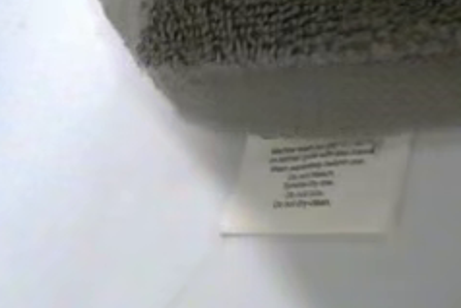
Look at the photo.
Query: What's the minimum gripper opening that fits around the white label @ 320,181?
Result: roughly 23 mm
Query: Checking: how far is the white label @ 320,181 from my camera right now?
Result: 172 mm from the camera.
